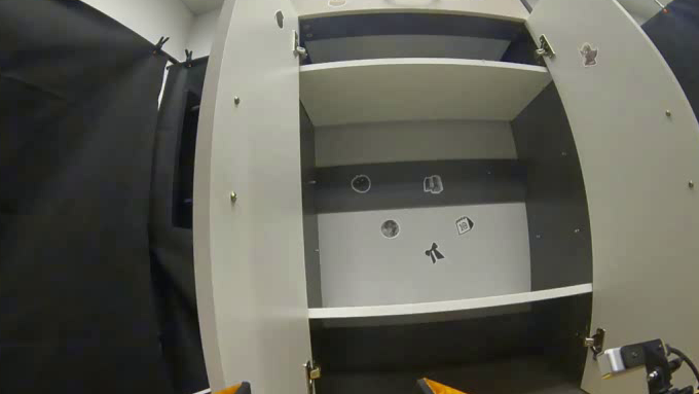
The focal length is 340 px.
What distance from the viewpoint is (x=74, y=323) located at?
19.70 inches

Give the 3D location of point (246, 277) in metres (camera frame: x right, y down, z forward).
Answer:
(-0.090, 0.077, 0.266)

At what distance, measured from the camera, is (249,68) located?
0.317 metres

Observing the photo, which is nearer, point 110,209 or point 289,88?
point 289,88

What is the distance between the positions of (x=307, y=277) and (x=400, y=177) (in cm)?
34.7

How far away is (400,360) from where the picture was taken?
1.997 ft

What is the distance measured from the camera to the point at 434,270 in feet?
2.211

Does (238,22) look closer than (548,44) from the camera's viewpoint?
Yes

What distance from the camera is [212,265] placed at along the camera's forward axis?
0.698ft

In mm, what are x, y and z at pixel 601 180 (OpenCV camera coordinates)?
(398, -48, 410)

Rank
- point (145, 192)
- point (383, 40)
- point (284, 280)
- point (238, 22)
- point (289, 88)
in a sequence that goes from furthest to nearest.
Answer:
point (145, 192) → point (383, 40) → point (289, 88) → point (284, 280) → point (238, 22)

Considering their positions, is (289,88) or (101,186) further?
(101,186)

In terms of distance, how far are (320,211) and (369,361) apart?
385 mm

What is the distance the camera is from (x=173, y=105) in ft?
3.261

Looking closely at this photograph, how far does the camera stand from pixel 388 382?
0.530 metres

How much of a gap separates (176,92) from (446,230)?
1033 mm

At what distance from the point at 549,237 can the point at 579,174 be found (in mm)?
178

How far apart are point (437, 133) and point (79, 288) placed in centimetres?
94.7

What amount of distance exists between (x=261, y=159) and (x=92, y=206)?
2.064 feet

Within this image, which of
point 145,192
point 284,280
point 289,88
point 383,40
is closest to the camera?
point 284,280

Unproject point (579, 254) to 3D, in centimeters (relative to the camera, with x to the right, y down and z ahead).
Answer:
(40.9, 9.8, 47.2)

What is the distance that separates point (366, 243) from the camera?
692mm

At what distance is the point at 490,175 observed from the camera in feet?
2.368
